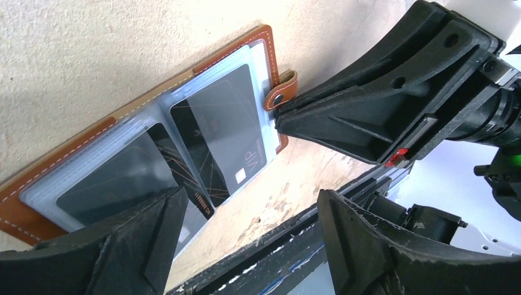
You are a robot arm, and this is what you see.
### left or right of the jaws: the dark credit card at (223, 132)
Left.

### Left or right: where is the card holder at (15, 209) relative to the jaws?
Left.

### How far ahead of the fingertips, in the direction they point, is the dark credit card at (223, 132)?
3.5 cm.

